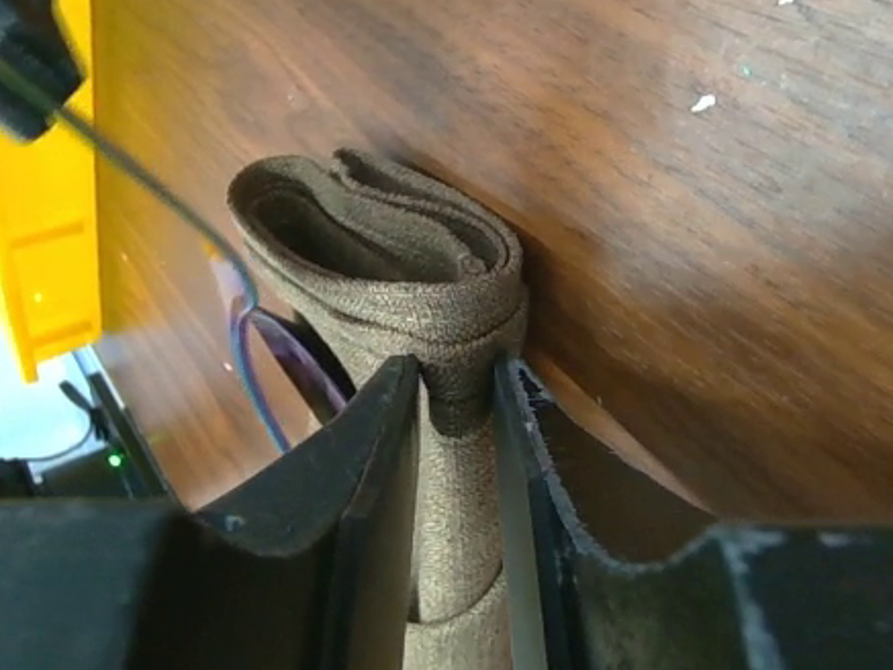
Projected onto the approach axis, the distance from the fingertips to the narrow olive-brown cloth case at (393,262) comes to 1 in.
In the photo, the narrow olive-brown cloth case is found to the left of the gripper.
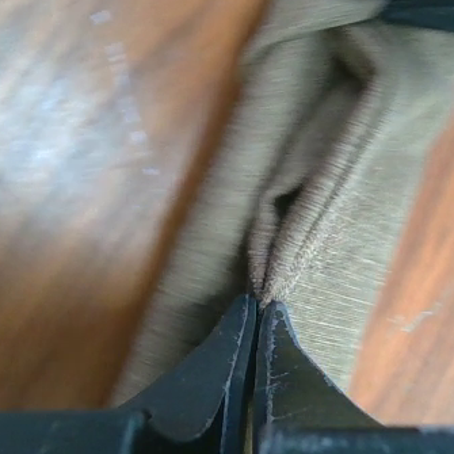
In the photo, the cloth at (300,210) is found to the right of the gripper.
